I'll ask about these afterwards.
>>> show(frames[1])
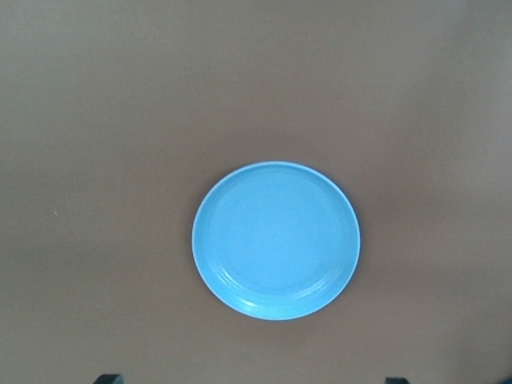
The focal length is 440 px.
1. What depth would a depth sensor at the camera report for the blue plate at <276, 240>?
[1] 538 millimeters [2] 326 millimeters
[1] 538 millimeters
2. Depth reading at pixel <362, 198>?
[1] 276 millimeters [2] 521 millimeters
[2] 521 millimeters
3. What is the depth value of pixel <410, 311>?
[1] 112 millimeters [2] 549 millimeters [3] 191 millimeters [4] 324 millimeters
[2] 549 millimeters
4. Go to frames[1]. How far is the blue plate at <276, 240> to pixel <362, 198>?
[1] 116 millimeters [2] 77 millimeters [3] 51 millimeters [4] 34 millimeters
[1] 116 millimeters
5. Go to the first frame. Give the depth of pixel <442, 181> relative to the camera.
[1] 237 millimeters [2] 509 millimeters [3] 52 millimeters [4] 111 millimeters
[2] 509 millimeters
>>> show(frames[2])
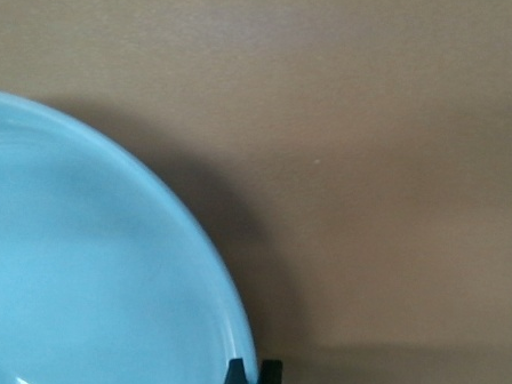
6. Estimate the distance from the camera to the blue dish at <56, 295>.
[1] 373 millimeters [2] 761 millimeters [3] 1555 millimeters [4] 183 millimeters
[4] 183 millimeters
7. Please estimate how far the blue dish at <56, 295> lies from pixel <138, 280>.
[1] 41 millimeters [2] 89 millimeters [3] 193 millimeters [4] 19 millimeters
[1] 41 millimeters
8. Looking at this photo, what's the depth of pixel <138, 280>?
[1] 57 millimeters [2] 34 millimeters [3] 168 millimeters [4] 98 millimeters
[3] 168 millimeters
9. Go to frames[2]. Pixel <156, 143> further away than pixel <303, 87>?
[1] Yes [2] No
[1] Yes
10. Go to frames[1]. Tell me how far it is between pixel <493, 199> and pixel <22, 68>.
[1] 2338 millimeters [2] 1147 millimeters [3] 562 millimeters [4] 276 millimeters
[3] 562 millimeters
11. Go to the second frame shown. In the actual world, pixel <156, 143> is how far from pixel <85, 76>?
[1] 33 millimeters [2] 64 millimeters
[1] 33 millimeters
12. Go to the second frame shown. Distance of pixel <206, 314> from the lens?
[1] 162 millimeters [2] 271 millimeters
[1] 162 millimeters
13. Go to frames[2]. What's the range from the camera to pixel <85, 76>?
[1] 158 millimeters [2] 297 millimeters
[1] 158 millimeters
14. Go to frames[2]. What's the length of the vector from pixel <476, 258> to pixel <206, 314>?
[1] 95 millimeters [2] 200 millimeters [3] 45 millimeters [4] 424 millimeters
[1] 95 millimeters
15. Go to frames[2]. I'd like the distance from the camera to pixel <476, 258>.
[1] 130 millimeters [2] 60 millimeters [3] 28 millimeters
[1] 130 millimeters
